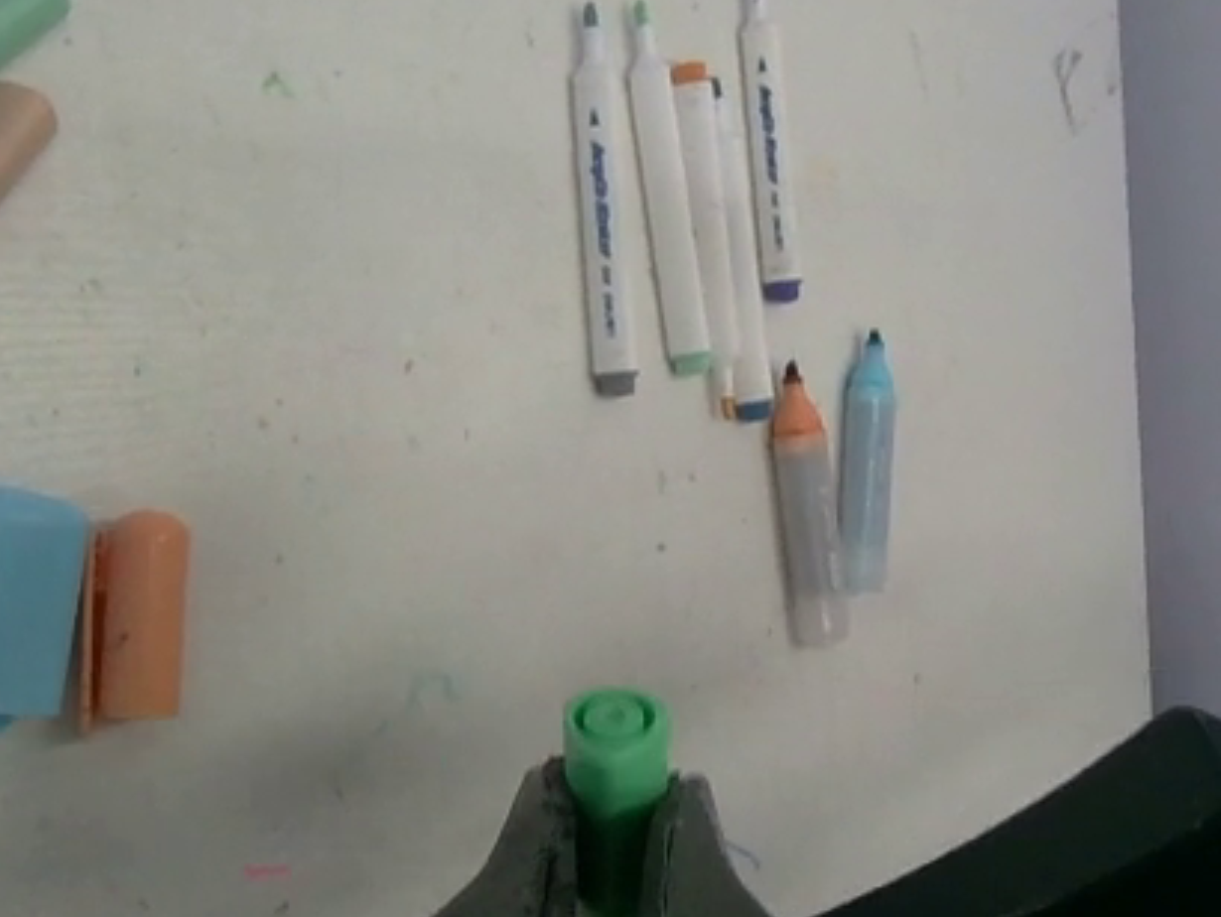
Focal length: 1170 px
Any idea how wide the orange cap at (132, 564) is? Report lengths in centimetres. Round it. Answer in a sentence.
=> A gripper closing on the orange cap at (132, 564) needs an opening of about 2cm.
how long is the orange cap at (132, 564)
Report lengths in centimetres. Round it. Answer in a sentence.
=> The real-world length of the orange cap at (132, 564) comes to approximately 4cm.
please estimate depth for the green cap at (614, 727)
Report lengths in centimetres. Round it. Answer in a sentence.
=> The depth of the green cap at (614, 727) is 13cm.
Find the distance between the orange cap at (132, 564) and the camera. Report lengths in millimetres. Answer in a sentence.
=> Measured from the camera, the orange cap at (132, 564) is 219mm away.
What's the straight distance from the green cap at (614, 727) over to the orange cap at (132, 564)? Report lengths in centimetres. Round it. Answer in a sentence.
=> The distance from the green cap at (614, 727) to the orange cap at (132, 564) is 13cm.
